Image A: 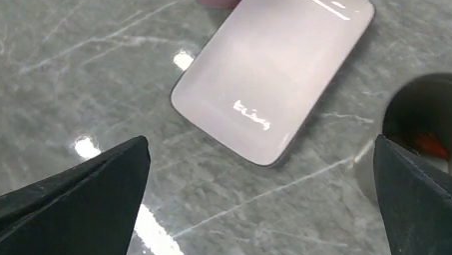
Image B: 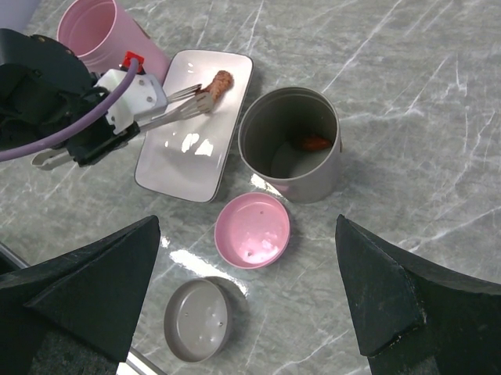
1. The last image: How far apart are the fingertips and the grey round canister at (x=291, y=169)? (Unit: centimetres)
32.0
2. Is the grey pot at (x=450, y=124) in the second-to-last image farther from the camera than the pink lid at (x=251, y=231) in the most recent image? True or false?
False
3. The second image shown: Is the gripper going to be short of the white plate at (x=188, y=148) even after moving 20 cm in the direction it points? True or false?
True
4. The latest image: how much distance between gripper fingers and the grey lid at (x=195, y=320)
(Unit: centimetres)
36.8
